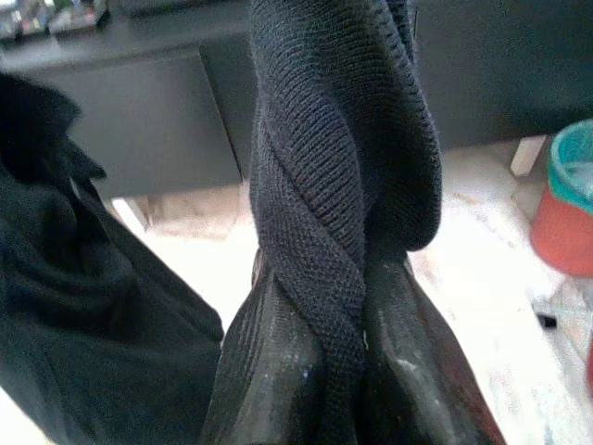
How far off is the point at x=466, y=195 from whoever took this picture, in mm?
986 millimeters

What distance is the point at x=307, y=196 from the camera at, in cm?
6.2 centimeters

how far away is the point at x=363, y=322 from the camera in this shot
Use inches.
2.4 inches

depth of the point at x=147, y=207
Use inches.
42.6 inches

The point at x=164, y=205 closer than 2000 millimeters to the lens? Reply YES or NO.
YES

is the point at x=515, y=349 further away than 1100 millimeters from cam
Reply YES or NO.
NO

